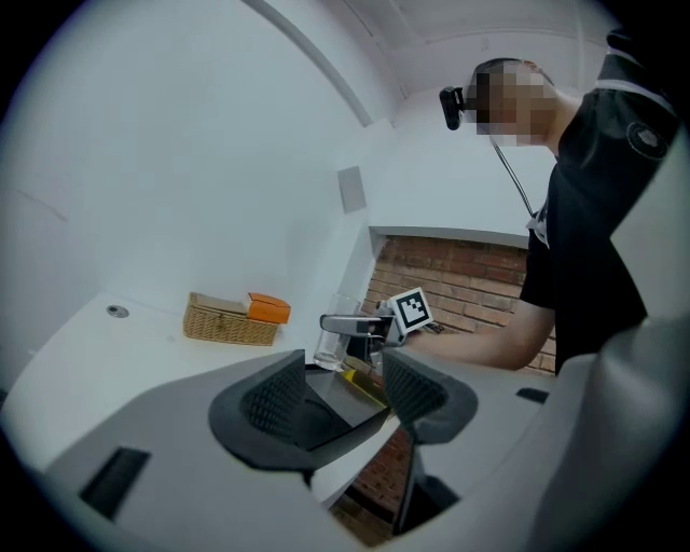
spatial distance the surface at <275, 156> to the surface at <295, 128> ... 7.1 inches.
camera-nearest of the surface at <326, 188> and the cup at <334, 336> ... The cup at <334, 336>.
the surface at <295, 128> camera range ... 21.5 inches.
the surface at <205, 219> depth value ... 16.2 inches.
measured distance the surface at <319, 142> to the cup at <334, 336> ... 33.0 inches.
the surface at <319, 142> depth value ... 25.5 inches.
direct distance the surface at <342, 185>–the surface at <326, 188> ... 3.8 inches.
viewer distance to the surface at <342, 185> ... 30.8 inches.
